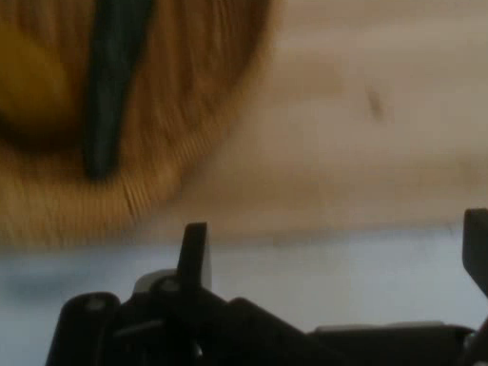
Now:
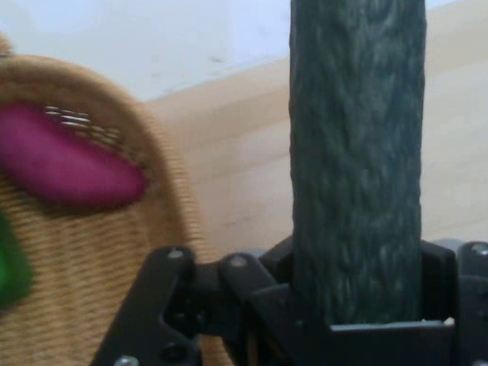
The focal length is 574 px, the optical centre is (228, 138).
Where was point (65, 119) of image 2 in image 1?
out of view
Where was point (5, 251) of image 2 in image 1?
out of view
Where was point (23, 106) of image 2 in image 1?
out of view
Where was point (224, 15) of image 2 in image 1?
out of view
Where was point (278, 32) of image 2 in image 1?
out of view
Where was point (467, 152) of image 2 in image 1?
out of view
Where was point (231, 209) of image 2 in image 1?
out of view
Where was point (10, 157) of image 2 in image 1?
out of view
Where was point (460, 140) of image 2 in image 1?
out of view
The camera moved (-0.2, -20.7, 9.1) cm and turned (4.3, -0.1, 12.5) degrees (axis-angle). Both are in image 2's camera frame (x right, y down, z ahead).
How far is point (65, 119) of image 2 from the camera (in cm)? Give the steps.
Same point in image 1: out of view, so can't triangulate
Depth ~ 37.2 cm
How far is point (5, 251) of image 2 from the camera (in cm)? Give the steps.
Same point in image 1: out of view, so can't triangulate
Depth ~ 33.3 cm
